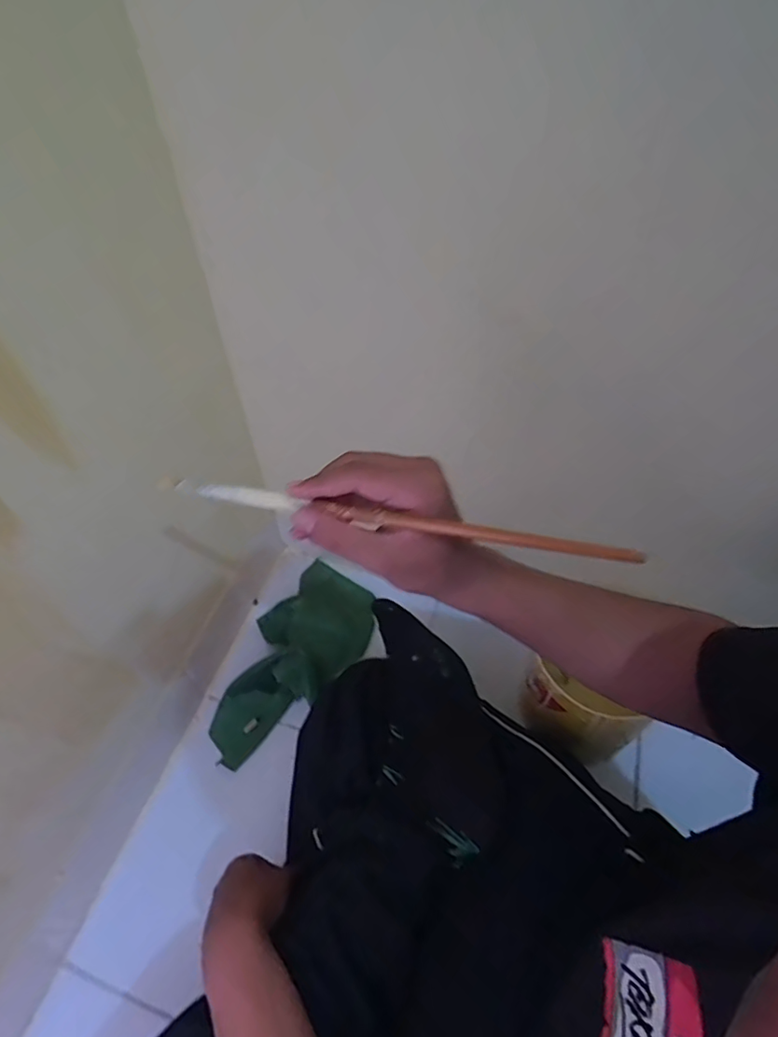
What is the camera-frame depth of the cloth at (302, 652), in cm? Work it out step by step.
Opposite edges: (366, 589), (214, 746)
True size parallel to the image plane: about 30.7 cm
Size in pixels = sqrt((366 - 214)^2 + (746 - 589)^2) = 219 px
Focal length: about 540 px
Distance = focal length * true size / size in pixels = 540 * 30.7 / 219 = 75.7 cm
